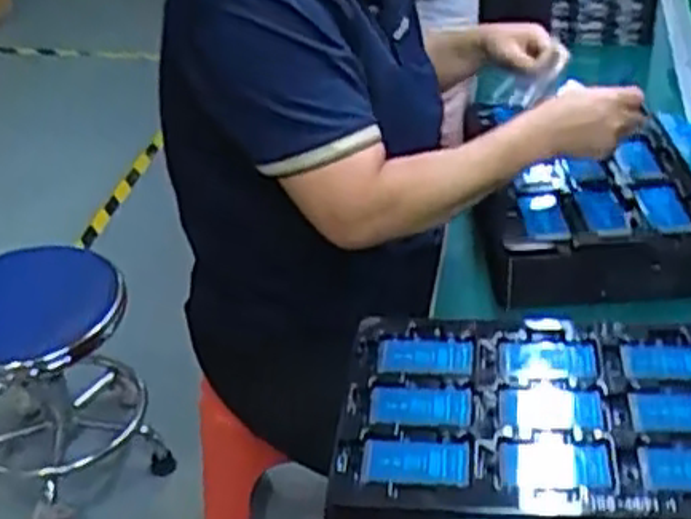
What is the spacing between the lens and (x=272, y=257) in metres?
1.034

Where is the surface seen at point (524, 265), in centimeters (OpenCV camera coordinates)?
(18.1, 0.6, 93.8)

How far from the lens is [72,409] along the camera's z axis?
1748 mm

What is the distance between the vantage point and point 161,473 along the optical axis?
68.00 inches

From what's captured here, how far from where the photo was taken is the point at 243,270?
1.079 meters

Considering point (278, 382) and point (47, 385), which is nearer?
point (278, 382)

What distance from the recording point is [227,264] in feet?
3.562

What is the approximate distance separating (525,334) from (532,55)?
0.510 meters

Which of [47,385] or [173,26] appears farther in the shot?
[47,385]

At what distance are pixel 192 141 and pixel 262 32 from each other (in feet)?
0.545

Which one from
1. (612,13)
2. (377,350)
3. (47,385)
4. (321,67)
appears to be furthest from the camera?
(47,385)

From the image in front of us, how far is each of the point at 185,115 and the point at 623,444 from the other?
581mm

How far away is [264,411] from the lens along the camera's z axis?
1.149 meters

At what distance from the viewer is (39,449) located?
5.607 feet

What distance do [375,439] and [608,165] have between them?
1.452ft

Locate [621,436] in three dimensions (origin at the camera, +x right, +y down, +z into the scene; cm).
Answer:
(21.9, 14.0, 73.2)

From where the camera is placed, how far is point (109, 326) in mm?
1596

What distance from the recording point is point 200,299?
3.785 feet

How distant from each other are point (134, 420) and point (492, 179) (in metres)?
0.994

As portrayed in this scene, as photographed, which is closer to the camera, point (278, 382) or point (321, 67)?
point (321, 67)

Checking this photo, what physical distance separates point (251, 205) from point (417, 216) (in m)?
0.180

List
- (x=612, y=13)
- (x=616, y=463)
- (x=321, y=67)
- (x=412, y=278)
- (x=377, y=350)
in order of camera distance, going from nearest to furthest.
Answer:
1. (x=616, y=463)
2. (x=377, y=350)
3. (x=321, y=67)
4. (x=412, y=278)
5. (x=612, y=13)

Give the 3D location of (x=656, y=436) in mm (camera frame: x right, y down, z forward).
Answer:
(246, 140, 729)
